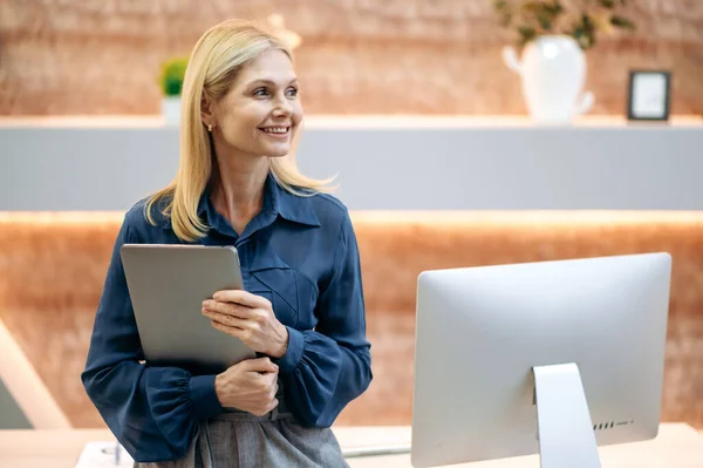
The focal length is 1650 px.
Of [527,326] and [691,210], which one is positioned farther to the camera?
[691,210]

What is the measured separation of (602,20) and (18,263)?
207cm

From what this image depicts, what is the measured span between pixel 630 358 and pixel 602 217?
277cm

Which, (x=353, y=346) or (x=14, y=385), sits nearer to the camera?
(x=353, y=346)

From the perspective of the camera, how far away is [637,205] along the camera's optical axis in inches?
193

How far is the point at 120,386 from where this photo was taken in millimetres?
2800

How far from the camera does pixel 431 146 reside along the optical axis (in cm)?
481

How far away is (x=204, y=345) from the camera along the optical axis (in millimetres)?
2679

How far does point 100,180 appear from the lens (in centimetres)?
478

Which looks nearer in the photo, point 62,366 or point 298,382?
point 298,382

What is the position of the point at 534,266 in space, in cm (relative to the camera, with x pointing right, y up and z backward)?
(30, -5, -269)

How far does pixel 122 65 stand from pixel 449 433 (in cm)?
282

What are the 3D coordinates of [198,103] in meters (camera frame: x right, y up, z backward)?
(-0.26, 0.22, -2.84)

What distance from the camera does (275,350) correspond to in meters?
2.67

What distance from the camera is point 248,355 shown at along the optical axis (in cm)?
268

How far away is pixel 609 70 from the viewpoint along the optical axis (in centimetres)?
541

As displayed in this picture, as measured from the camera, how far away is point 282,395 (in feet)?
9.42

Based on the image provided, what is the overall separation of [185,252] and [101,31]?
2.88 meters

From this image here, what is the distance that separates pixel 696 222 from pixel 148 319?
3298 millimetres

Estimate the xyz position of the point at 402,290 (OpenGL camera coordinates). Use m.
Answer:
(0.17, -0.19, -5.59)

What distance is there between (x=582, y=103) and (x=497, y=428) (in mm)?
2586
